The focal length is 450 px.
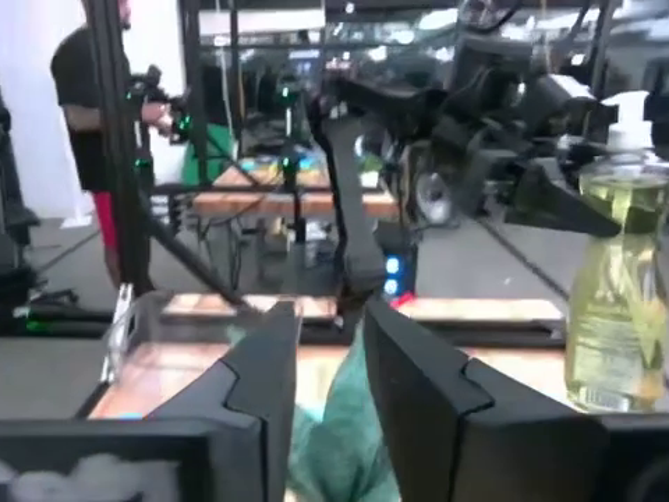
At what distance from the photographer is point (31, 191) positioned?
351.4 cm

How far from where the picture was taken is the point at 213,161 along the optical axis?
1.93 metres

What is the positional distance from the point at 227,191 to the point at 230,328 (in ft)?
3.73

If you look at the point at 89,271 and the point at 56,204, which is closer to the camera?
the point at 89,271

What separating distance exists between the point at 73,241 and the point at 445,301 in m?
3.57

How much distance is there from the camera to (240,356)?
7.4 centimetres

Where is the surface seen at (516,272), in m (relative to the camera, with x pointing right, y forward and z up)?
(1.275, 3.312, -0.152)

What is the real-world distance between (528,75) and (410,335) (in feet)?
1.35

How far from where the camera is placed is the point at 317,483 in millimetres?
317

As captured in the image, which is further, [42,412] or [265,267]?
[265,267]

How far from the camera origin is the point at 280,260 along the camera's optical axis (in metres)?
3.10

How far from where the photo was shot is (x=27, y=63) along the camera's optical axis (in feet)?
10.47

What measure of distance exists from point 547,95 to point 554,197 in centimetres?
9.6

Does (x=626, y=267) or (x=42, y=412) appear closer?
(x=626, y=267)

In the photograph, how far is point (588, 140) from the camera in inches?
15.25

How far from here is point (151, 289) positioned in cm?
73.1

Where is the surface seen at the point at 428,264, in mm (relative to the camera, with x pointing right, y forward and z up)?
(685, 3419, -97)
